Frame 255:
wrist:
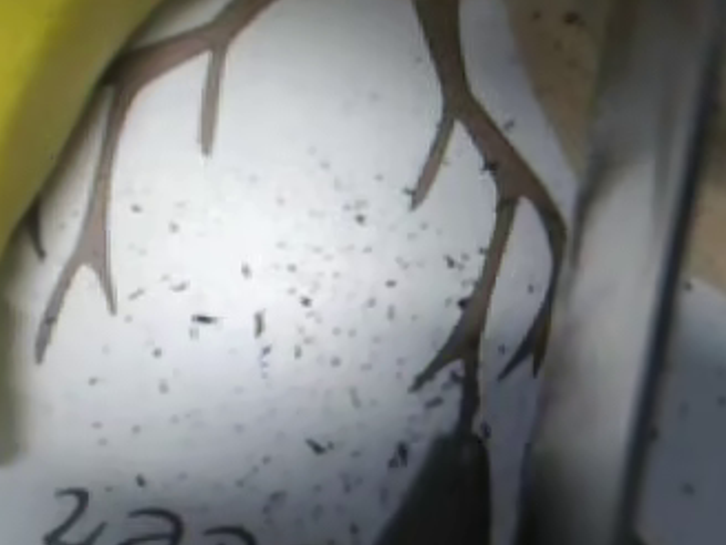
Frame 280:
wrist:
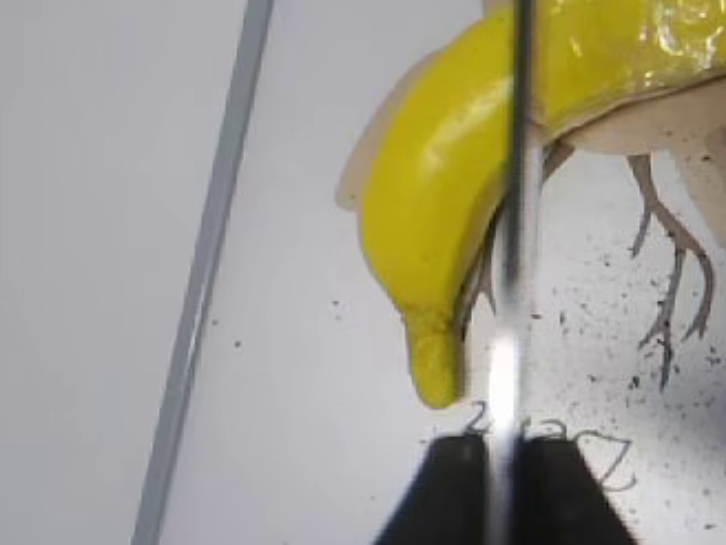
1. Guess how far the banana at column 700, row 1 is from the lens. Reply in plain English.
23.2 centimeters, roughly.
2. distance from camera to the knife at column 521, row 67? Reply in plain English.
Looks like 24.9 centimeters.
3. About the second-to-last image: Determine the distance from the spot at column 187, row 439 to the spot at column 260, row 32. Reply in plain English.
It comes to 5.0 centimeters.
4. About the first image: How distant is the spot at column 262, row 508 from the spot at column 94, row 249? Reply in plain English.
That's roughly 3.8 centimeters.
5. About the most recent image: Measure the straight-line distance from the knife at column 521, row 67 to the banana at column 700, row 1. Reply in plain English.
It comes to 4.3 centimeters.
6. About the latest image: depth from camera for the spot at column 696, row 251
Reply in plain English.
About 26.0 centimeters.
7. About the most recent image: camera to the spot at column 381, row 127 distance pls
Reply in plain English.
Roughly 29.3 centimeters from the viewpoint.
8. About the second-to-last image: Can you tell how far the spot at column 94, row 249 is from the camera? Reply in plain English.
About 13.5 centimeters.
